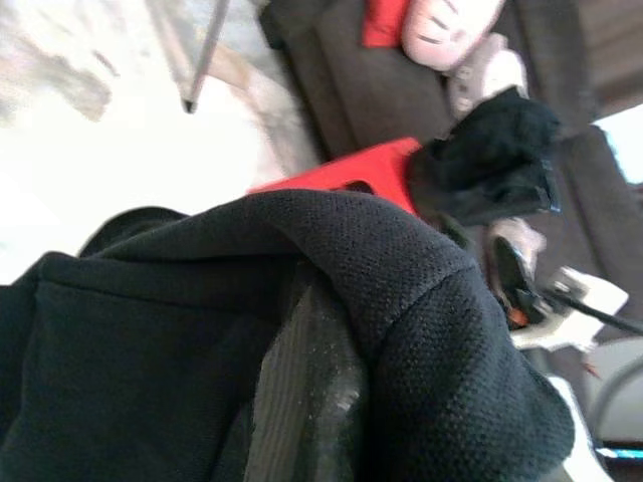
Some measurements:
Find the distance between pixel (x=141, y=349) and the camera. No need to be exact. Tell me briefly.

Estimated at 112 mm.

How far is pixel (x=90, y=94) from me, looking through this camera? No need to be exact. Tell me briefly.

Roughly 835 mm.

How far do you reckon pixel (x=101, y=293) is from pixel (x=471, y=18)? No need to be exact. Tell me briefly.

Around 1186 mm, point to point.

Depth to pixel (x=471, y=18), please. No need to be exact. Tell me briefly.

Roughly 1049 mm.

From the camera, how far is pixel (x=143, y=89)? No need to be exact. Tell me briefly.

928 mm, roughly.

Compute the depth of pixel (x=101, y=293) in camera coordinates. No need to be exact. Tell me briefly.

It's about 119 mm away.

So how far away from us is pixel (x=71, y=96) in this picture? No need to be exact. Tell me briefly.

It's 804 mm away.

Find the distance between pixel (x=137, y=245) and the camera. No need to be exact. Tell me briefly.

That's 114 mm.

